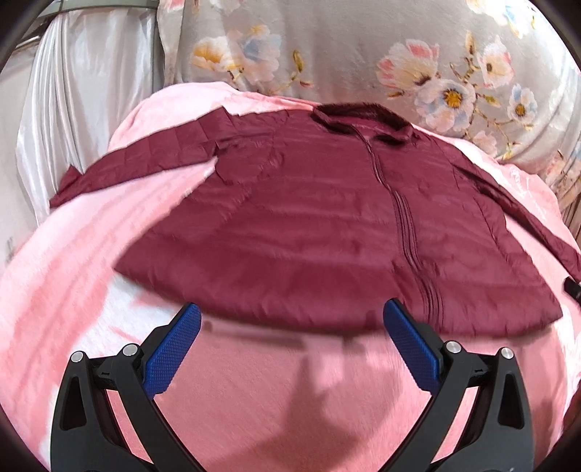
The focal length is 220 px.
Give me the depth of the pink blanket at pixel (272, 392). Tell me briefly. It may not be in the frame, in which case answer "NOT_FOUND".
Maybe 118 millimeters.
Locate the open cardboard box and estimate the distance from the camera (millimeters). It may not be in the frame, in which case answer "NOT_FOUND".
NOT_FOUND
Do you have the grey floral cloth in sight?
Yes
Estimate the distance from the camera to the dark red puffer jacket at pixel (320, 225). Tell me briefly. It may not be in the frame, in which case answer "NOT_FOUND".
Roughly 200 millimeters from the viewpoint.
